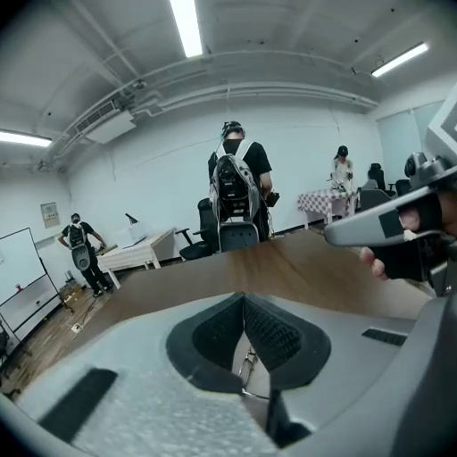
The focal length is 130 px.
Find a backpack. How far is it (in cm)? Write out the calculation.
Pixel: (235, 194)
Edges: (210, 182), (253, 179)
Apparent size = sqrt((253 - 210)^2 + (182 - 179)^2) = 43 px
Actual size: about 29.0 cm
Depth = focal length * actual size / apparent size = 130 * 29.0 / 43 = 87.7 cm
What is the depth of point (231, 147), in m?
0.893
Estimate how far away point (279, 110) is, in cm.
217.3
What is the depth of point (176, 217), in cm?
239.3
